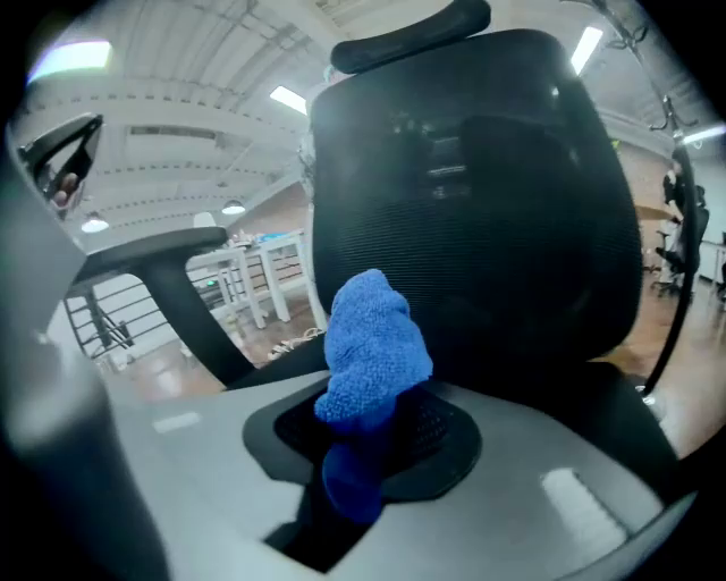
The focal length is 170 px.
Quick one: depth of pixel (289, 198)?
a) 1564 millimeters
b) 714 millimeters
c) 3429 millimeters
c
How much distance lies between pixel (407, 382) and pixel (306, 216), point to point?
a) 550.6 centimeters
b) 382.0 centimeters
b
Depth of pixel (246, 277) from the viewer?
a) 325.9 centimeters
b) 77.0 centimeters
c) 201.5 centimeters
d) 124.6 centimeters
d
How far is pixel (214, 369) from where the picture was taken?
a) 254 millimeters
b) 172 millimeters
b
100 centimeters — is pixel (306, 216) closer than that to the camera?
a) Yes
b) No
b
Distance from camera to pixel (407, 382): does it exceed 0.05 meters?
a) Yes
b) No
a
